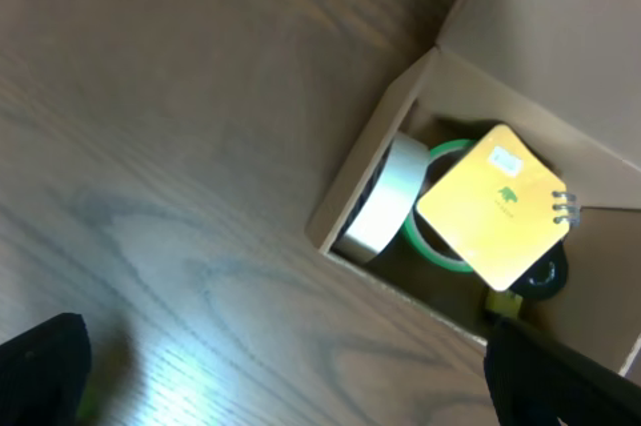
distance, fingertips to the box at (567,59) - 9.8 inches
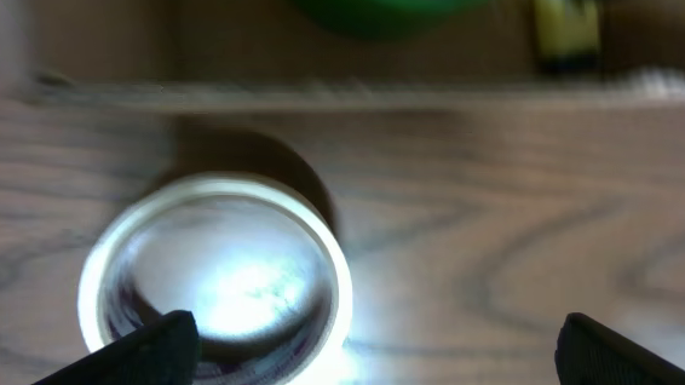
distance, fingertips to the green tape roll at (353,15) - 4.3 inches
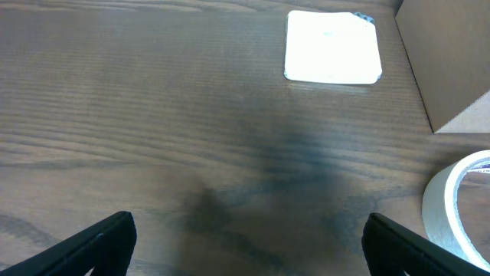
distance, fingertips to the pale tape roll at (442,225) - 5.0 inches
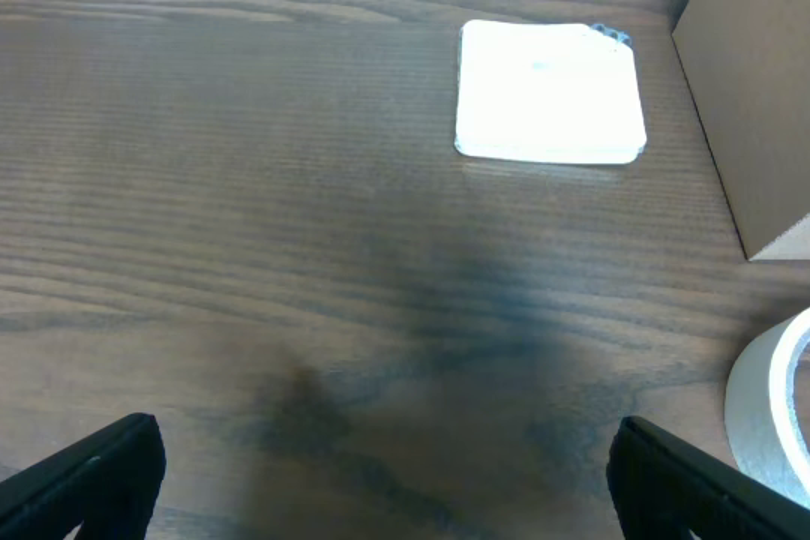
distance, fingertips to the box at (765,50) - 8.1 inches
